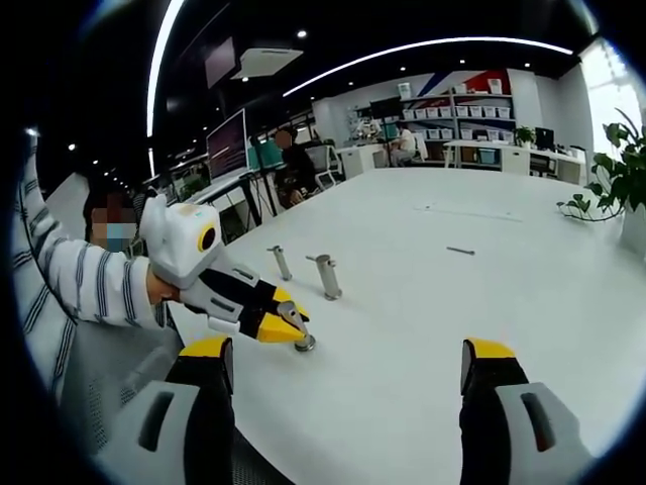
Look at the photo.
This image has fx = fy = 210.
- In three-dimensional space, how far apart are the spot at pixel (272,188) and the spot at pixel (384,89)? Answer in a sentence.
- The vector from the spot at pixel (272,188) to the spot at pixel (384,89) has a length of 14.8 ft.
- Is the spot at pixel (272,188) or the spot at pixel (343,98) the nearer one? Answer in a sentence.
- Comparing the spot at pixel (272,188) and the spot at pixel (343,98), the smaller distance from the camera belongs to the spot at pixel (272,188).
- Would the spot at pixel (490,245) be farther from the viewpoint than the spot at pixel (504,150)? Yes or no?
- No.
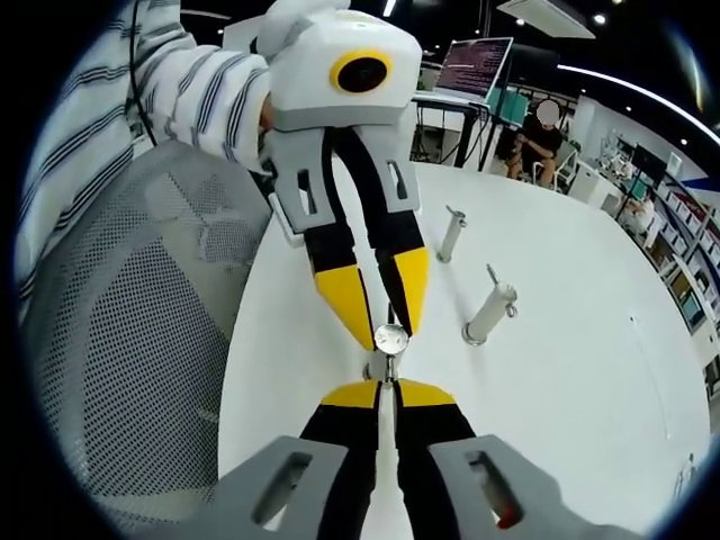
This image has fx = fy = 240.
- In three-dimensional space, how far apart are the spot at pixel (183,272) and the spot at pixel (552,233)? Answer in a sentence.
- The vector from the spot at pixel (183,272) to the spot at pixel (552,233) has a length of 1.9 ft.
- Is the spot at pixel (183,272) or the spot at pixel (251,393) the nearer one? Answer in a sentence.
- Comparing the spot at pixel (183,272) and the spot at pixel (251,393), the smaller distance from the camera belongs to the spot at pixel (251,393).
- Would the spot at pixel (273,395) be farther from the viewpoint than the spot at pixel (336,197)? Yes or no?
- Yes.
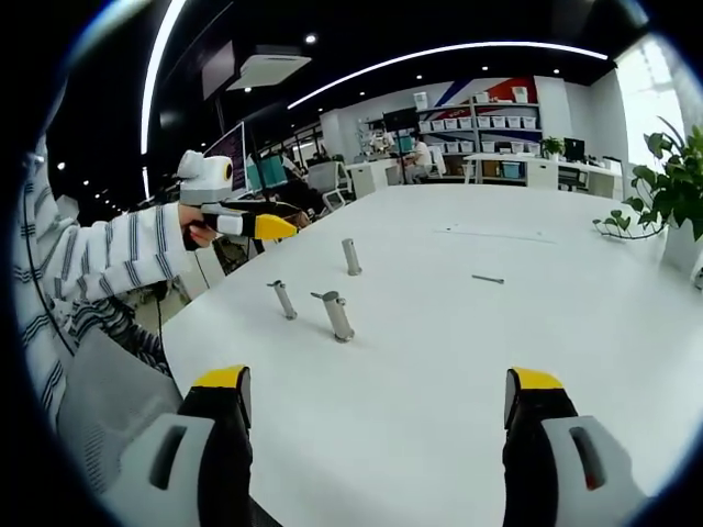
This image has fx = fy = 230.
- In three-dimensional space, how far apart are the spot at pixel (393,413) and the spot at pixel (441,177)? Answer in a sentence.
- The vector from the spot at pixel (393,413) to the spot at pixel (441,177) has a length of 14.3 ft.
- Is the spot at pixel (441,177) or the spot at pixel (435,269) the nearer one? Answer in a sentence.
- Comparing the spot at pixel (441,177) and the spot at pixel (435,269), the smaller distance from the camera belongs to the spot at pixel (435,269).
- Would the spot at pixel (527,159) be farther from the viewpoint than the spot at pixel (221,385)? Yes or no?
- Yes.
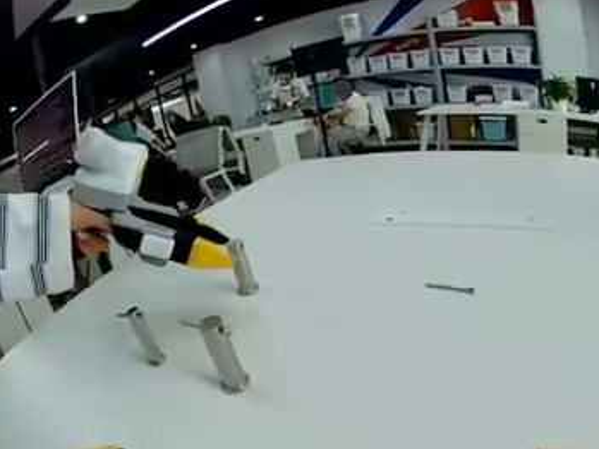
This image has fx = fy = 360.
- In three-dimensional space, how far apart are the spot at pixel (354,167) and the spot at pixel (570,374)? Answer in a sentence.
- The vector from the spot at pixel (354,167) to the spot at pixel (570,374) has a length of 2.7 ft.
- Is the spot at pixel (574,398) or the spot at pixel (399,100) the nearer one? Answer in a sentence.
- Comparing the spot at pixel (574,398) and the spot at pixel (399,100), the smaller distance from the camera belongs to the spot at pixel (574,398).
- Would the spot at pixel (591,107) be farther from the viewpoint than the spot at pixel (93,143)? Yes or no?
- Yes.
